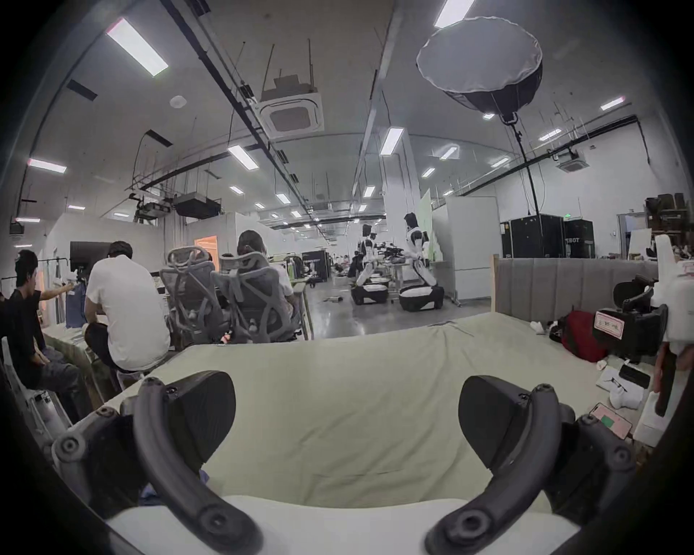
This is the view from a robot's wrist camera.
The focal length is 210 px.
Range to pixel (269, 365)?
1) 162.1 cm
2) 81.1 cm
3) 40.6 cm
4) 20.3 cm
2)
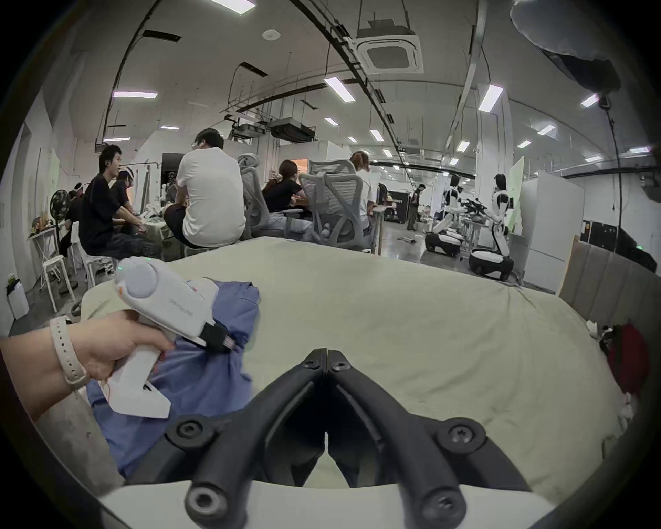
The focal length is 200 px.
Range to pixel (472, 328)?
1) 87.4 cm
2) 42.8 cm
2)
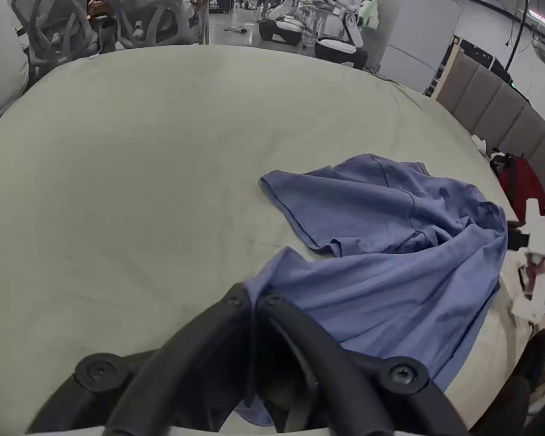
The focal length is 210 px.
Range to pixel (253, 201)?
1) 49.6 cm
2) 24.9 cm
2)
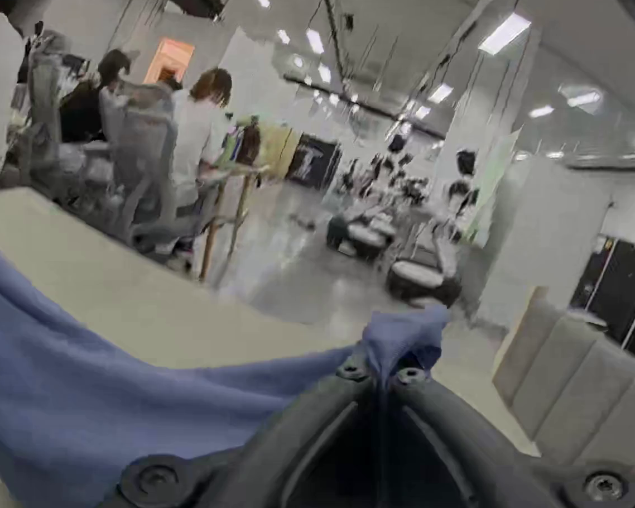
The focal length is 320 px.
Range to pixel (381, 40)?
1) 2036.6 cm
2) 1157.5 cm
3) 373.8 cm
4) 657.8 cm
4)
